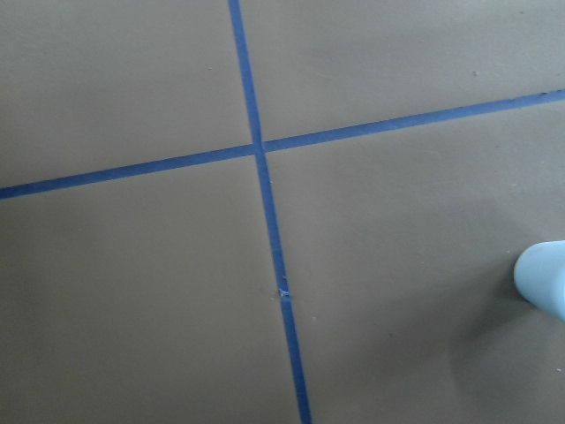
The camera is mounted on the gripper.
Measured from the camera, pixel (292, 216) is 37.4 cm away.
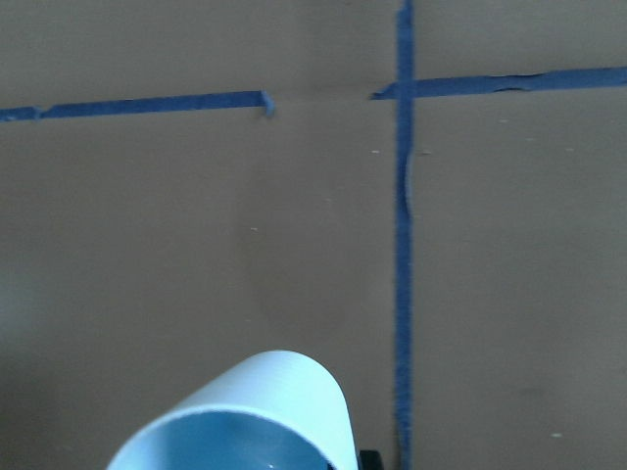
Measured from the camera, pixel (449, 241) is 26.9 cm away.
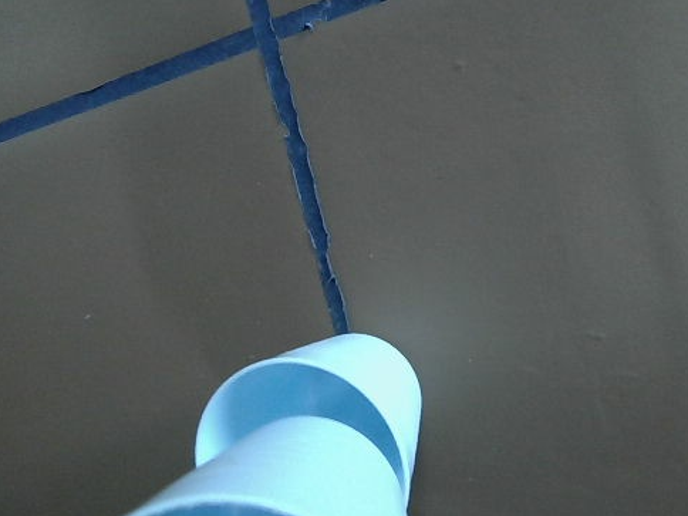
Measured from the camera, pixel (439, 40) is 27.7 cm away.
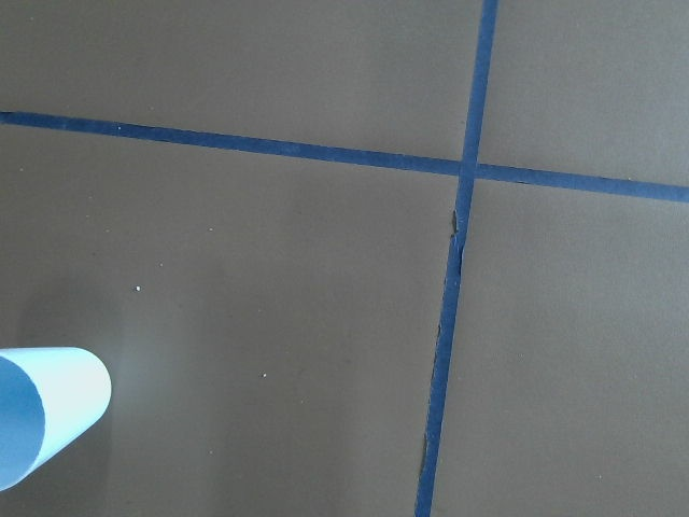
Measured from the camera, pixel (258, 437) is 33.9 cm away.
